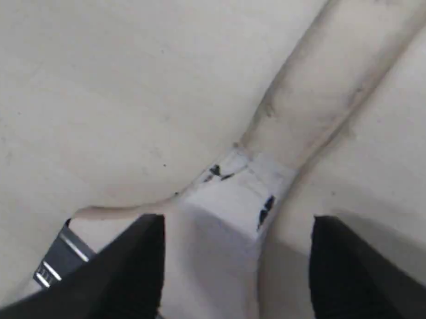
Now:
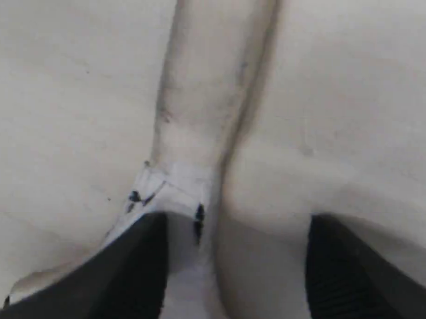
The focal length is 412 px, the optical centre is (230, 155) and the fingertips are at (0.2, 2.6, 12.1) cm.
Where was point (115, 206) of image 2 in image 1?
[171, 173]
